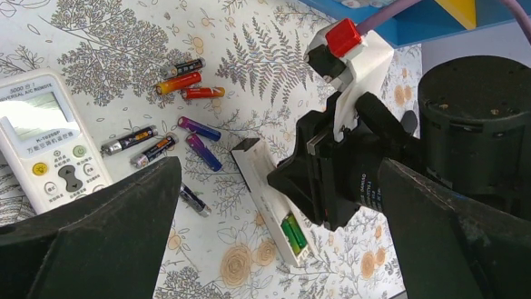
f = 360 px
the white remote control L/R: Left
hand lateral shift for the green battery at (285, 225): Right: 0.3 cm
the green battery at (285, 225) camera depth: 37.9 cm
